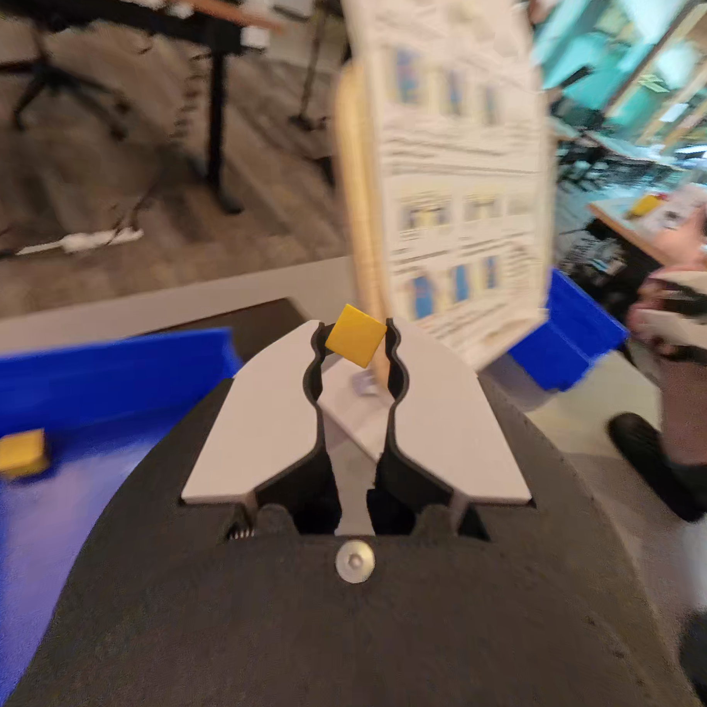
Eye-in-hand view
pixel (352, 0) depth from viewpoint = 16.5 centimetres
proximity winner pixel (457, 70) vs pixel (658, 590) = pixel (457, 70)
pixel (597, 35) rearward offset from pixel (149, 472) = 469.9 centimetres
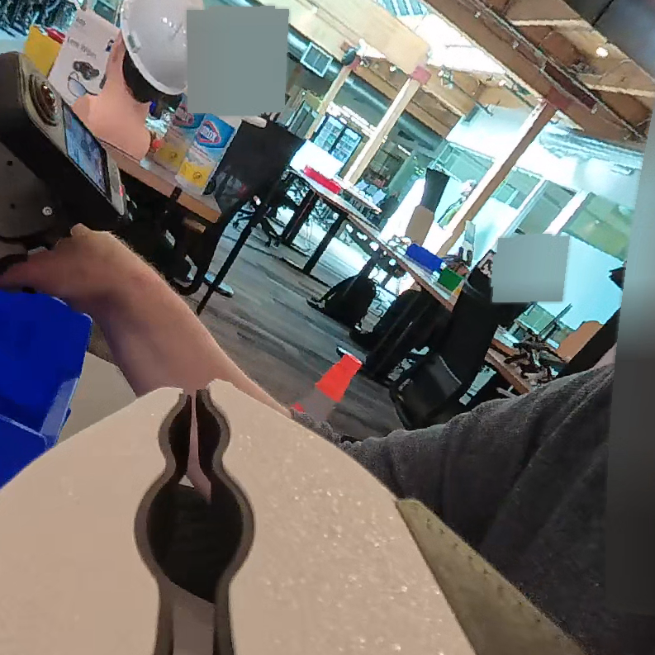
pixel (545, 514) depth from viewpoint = 41.7 centimetres
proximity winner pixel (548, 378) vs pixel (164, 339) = pixel (164, 339)
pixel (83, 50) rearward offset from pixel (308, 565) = 175.6 centimetres
